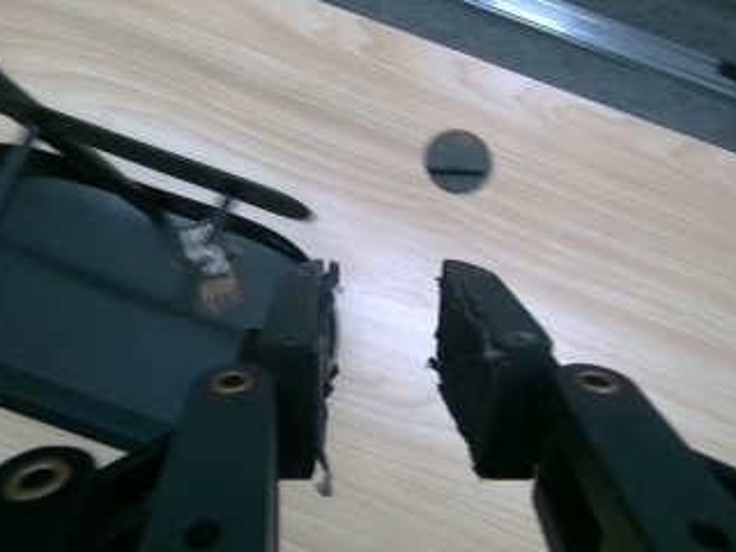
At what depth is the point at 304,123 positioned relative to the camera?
1.173ft

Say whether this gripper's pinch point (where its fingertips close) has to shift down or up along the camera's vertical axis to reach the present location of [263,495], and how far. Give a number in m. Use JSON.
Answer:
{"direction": "down", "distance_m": 0.016}

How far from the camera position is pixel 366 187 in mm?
352

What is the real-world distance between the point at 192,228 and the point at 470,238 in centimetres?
19.0

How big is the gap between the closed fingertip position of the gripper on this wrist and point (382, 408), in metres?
0.225

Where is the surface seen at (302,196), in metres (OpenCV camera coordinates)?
(-0.046, -0.055, 0.346)

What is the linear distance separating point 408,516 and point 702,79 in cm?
128.0

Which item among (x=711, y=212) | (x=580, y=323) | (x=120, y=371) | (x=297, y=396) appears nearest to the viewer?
(x=297, y=396)

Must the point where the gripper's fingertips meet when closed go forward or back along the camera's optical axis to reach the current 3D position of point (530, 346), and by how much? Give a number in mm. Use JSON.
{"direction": "back", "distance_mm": 38}

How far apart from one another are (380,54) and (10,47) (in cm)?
27.3

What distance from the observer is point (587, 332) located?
0.345m

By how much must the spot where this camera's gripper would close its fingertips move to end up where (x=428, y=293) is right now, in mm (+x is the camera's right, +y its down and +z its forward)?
(37, 5, 228)

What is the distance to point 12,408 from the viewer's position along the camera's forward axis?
0.995ft

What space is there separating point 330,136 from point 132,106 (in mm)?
144

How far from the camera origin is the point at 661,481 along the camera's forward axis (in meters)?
0.054

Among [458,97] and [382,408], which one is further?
[458,97]

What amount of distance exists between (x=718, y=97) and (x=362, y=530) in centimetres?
129.0

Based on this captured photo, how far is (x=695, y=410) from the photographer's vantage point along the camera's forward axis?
0.341 meters

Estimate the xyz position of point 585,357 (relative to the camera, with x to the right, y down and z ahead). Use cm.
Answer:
(14.5, 5.5, 34.2)

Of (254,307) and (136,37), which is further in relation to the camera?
(136,37)

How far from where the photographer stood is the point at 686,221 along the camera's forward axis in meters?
0.368

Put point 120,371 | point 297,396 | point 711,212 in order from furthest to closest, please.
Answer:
point 711,212 → point 120,371 → point 297,396

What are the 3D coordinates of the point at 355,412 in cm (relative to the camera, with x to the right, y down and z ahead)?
(-0.8, 8.8, 32.1)

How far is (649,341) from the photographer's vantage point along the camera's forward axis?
0.348 m

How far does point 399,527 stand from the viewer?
1.019 feet

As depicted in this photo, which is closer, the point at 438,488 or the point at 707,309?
the point at 438,488

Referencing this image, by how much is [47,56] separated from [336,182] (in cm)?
23.4
